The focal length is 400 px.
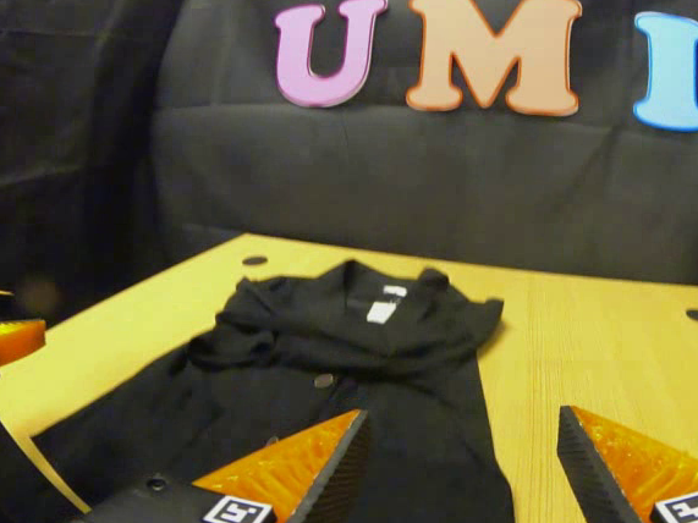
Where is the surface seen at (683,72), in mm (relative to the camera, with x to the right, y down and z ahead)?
(624, -451, 509)

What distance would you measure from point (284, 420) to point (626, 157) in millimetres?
782

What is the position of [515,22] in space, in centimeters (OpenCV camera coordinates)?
(29.7, -56.2, 63.6)

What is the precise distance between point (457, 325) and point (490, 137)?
1.532ft

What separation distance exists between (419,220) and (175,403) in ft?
2.176

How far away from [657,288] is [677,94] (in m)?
0.458

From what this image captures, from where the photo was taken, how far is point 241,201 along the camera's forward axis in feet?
3.439

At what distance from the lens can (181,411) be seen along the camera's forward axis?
0.357m

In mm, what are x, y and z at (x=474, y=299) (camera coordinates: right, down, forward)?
(196, 67, 604)

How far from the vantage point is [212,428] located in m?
0.339

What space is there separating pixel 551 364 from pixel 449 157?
0.547 m

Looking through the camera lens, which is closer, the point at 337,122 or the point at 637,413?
the point at 637,413

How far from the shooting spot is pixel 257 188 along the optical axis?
3.333 ft

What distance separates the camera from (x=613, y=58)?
57.5 cm

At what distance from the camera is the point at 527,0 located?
60.6 cm

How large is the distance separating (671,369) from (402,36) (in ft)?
2.808

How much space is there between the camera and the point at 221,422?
349 millimetres

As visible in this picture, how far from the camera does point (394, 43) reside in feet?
2.483

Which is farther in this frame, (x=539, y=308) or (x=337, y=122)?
(x=337, y=122)

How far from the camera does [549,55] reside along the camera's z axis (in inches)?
24.91

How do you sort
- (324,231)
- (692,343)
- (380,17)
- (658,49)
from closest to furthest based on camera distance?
1. (692,343)
2. (658,49)
3. (380,17)
4. (324,231)

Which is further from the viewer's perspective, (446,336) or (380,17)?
(380,17)

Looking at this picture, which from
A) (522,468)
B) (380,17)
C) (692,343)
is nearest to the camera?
(522,468)
